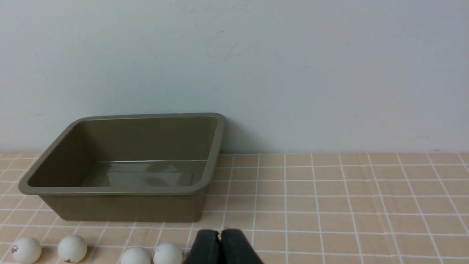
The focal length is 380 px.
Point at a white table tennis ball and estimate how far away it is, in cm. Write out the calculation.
Location: (25, 247)
Opposite edges: (16, 240), (36, 260)
Apparent span = √((36 − 16)² + (260 − 240)²) = 28 px
True span ≈ 4.1 cm
Distance = focal length × true span ÷ apparent span = 380 × 4.1 ÷ 28 = 55.6 cm
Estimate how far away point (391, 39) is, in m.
0.57
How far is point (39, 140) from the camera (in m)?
0.84
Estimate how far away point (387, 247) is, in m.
0.51
